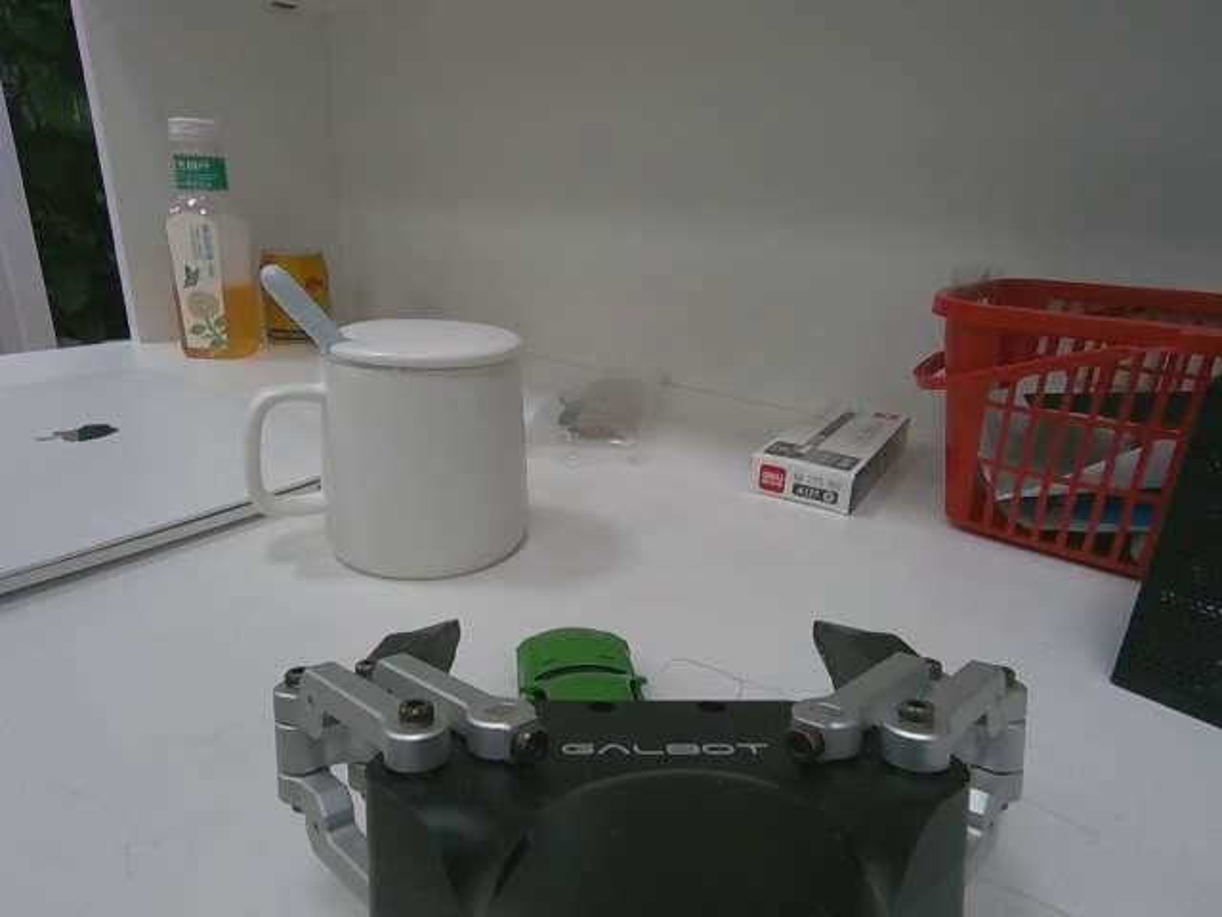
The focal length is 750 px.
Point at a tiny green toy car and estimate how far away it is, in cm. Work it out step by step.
Pixel: (566, 663)
Edge pixels: (518, 663), (631, 663)
Size in pixels = 631 - 518 = 113 px
True size ≈ 3.4 cm
Depth = focal length × true size / size in pixels = 750 × 3.4 / 113 = 22.6 cm
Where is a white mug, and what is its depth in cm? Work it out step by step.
Pixel: (422, 497)
Edge pixels: (245, 448), (524, 448)
Size in pixels = 524 - 245 = 279 px
True size ≈ 11.3 cm
Depth = focal length × true size / size in pixels = 750 × 11.3 / 279 = 30.4 cm
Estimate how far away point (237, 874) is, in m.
0.175
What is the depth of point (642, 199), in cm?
63.1
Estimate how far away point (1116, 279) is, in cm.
44.9
